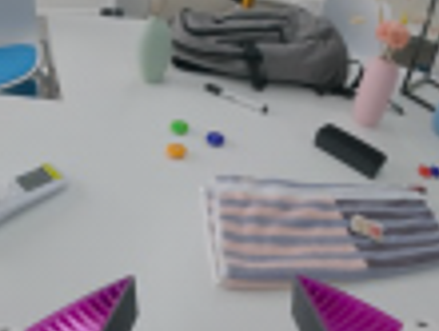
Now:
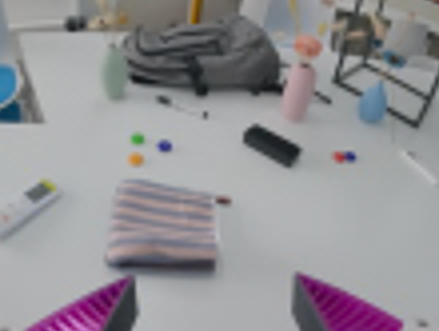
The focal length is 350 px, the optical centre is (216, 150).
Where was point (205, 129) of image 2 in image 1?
[265, 125]
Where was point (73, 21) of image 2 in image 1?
[109, 10]
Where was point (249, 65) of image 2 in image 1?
[316, 58]
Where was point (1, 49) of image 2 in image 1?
[26, 29]
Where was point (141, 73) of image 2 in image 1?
[186, 57]
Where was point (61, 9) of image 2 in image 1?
out of view
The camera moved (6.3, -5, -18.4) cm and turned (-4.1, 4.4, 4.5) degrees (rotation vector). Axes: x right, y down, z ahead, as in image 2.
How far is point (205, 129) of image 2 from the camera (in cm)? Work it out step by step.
Same point in image 1: (265, 125)
Lens distortion: small
Corrected for the turn = (265, 125) rotated by (4.1, -4.4, -4.5) degrees = (235, 97)
Shift in y = 97 - 129 = -32 px
Pixels from centre = 97 - 150 = -53 px
Depth = (focal length * move down - pixels from centre * move ahead) / shift = (350 * (-5) - (-53) * (-18.4)) / (-32) = (-1750 - 975.2) / (-32) = -2725.2 / (-32) = 85.2 cm
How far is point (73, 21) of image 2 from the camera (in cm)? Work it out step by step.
Same point in image 1: (109, 10)
Lens distortion: too large to triangulate
Estimated depth ~ 154.9 cm
